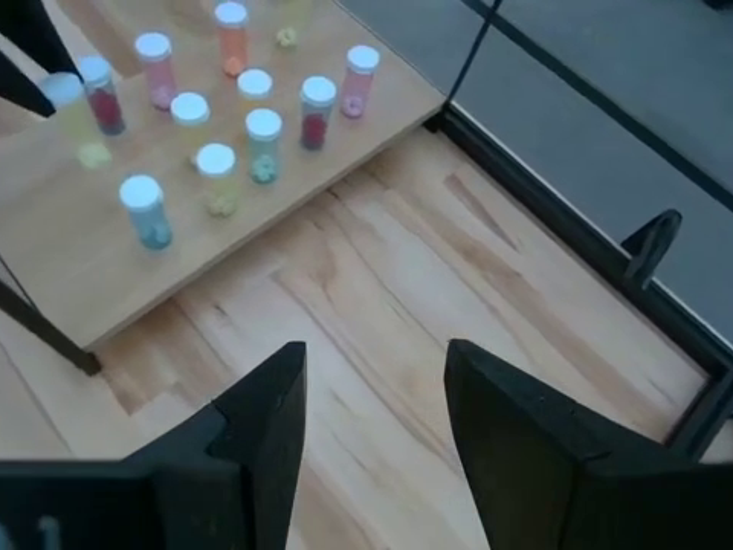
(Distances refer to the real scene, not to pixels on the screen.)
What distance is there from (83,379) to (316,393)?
0.179 metres

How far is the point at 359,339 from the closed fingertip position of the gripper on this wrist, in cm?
31.3

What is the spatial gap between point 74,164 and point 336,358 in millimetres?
268

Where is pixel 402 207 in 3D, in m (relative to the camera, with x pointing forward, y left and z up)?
(0.489, -0.034, 0.067)

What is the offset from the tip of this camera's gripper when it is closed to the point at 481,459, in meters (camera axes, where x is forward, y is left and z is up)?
(-0.024, -0.016, -0.013)

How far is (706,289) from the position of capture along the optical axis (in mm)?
1576

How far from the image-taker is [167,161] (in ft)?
1.333

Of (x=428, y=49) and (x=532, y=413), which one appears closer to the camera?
(x=532, y=413)

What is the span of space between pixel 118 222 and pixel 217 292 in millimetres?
96

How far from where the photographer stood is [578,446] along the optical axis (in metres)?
0.063

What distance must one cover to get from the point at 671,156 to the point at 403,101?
5.552ft

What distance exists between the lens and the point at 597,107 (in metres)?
1.862

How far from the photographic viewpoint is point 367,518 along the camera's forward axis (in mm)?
361

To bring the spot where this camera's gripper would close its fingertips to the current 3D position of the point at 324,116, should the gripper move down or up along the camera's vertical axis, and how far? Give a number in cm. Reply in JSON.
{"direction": "up", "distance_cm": 14.8}

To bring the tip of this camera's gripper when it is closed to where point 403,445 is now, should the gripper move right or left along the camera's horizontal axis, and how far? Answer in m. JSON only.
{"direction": "right", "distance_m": 0.025}

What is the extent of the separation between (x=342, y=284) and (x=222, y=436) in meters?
0.377

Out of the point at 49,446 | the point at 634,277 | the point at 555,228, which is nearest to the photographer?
the point at 49,446

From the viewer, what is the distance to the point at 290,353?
98 mm

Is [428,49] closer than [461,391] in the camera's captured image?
No

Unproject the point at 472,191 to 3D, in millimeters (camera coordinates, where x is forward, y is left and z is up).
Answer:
(514, -107, 85)

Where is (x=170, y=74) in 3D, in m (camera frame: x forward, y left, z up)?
(0.401, 0.164, 0.168)

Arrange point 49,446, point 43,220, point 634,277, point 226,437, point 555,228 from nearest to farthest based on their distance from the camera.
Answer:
point 226,437
point 49,446
point 43,220
point 634,277
point 555,228

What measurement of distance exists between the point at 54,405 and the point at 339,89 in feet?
1.207

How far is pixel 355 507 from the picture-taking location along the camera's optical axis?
36.2 centimetres

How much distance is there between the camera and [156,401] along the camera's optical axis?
365 millimetres

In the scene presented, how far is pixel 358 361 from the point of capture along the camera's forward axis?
41.2cm

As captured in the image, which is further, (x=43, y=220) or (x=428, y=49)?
(x=428, y=49)
